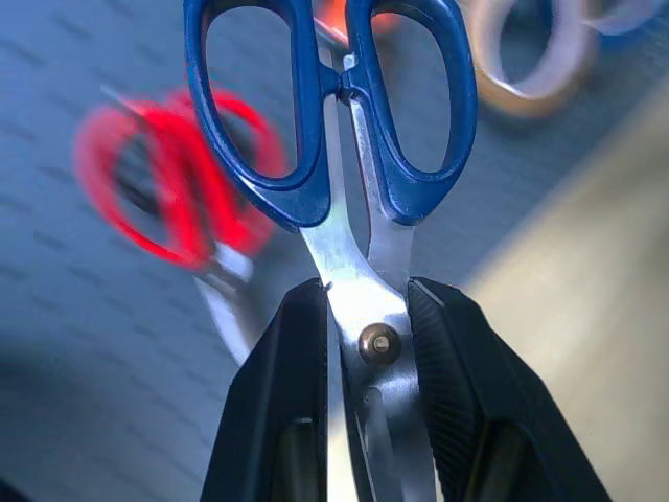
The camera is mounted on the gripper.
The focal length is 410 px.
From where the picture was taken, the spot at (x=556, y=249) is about 0.341 metres away.
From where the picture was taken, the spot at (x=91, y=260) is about 0.211 metres away.
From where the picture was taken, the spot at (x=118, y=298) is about 0.224 metres away.
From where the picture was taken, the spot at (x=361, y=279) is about 0.091 metres away.
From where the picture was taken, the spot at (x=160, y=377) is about 0.251 metres away.
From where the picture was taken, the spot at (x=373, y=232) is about 0.096 metres away.
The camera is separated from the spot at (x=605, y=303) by 0.318 metres.
